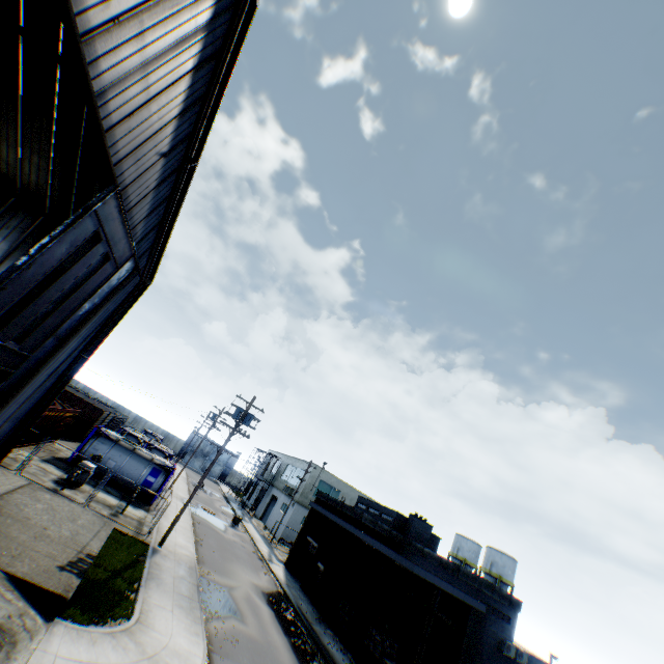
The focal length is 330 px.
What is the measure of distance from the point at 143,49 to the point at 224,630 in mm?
21186

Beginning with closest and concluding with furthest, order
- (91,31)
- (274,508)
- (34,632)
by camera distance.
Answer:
(91,31), (34,632), (274,508)

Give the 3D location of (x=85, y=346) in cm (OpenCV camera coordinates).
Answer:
(-1216, 69, 1639)

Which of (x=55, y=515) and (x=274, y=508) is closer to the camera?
(x=55, y=515)

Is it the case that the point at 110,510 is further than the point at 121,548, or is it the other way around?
the point at 110,510

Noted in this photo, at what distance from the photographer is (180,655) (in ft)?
36.7

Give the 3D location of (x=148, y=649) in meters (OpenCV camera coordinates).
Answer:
(-5.84, 10.15, 10.59)

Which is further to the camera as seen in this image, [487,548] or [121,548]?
[487,548]

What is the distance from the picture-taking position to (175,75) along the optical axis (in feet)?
31.6

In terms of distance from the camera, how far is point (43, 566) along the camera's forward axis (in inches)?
420

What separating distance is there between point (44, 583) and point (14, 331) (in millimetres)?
7668

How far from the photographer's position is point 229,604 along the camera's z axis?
17.5 meters

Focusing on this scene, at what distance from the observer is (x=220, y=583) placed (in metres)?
19.5

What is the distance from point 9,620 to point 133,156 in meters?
13.1

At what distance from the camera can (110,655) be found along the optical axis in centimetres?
953

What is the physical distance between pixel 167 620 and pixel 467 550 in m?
52.5

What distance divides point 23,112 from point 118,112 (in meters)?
9.83

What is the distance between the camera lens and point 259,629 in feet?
54.9

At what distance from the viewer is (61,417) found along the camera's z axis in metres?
25.2

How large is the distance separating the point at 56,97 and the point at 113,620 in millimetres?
19576

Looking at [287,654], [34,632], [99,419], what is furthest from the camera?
[99,419]

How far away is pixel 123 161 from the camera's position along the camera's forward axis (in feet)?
33.0

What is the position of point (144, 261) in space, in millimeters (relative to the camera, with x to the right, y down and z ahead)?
(-9210, -3444, 16328)
